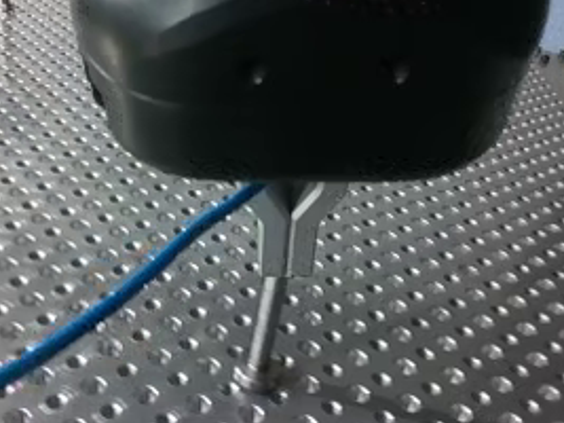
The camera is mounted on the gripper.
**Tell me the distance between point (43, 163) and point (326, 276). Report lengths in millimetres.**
177 millimetres.

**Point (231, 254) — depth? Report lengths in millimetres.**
320 millimetres.

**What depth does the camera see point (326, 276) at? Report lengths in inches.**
12 inches.

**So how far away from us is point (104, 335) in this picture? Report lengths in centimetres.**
26 centimetres.

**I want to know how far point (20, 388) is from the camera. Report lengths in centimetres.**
23 centimetres.

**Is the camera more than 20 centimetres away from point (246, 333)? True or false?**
True.

